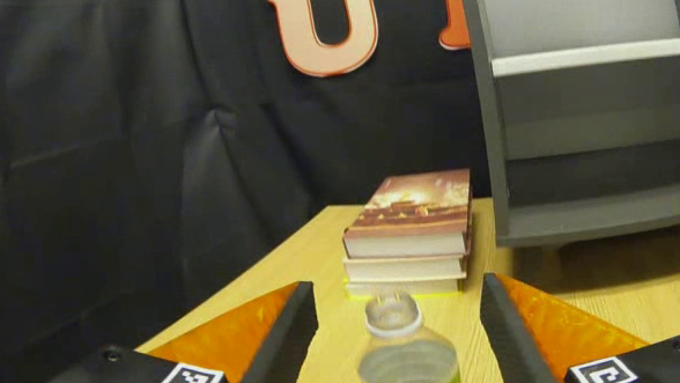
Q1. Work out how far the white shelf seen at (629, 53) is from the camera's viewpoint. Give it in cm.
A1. 24.7cm

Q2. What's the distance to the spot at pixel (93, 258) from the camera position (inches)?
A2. 27.1in

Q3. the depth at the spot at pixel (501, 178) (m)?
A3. 0.365m

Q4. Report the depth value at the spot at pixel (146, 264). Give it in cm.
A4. 79.8cm

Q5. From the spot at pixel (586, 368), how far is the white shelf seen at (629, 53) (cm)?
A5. 33.7cm

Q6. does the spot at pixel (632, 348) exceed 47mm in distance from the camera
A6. yes

